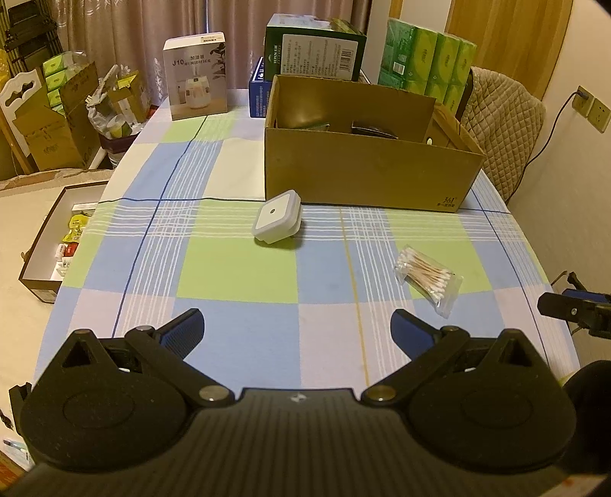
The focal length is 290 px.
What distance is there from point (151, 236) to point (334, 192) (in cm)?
27.4

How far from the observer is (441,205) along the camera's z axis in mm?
435

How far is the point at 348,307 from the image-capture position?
0.327 metres

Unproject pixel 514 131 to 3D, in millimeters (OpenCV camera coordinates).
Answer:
(748, -386, 718)

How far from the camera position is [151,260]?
344 millimetres

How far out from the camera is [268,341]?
0.961ft

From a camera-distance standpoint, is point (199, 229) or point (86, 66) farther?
point (86, 66)

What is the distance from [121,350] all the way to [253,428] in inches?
2.28

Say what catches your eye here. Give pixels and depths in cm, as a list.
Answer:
- open cardboard box (367,172): 38.2 cm
- white square plug-in night light (277,223): 34.3 cm
- humidifier box (197,77): 50.7 cm
- green carton (315,48): 47.0 cm

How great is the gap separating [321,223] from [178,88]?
43.6cm

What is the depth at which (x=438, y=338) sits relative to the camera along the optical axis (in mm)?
89

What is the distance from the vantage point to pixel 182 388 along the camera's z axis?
6.0 cm

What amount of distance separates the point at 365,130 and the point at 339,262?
222mm

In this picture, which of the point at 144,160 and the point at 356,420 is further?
the point at 144,160

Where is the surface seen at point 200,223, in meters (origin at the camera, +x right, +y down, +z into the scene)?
(-0.141, -0.028, 0.391)

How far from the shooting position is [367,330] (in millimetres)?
308

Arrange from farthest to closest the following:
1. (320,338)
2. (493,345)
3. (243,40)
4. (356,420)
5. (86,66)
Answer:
(243,40) → (86,66) → (320,338) → (493,345) → (356,420)

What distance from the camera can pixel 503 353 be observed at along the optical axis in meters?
0.068
